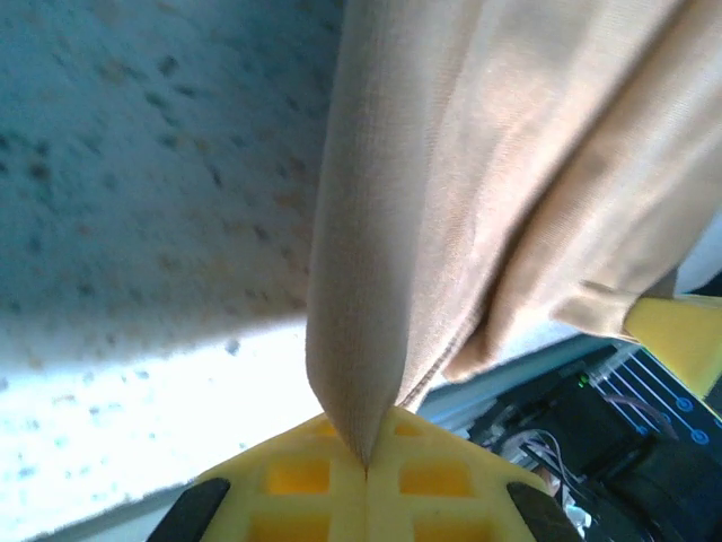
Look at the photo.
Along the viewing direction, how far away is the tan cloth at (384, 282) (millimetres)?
Roughly 70 millimetres
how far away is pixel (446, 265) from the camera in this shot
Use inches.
Roughly 4.5 inches
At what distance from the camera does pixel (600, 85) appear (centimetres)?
Roughly 10.1 centimetres
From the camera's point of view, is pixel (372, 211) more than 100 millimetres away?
No
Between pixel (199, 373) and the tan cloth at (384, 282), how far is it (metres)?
Roughly 0.053 metres
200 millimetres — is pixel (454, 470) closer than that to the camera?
Yes
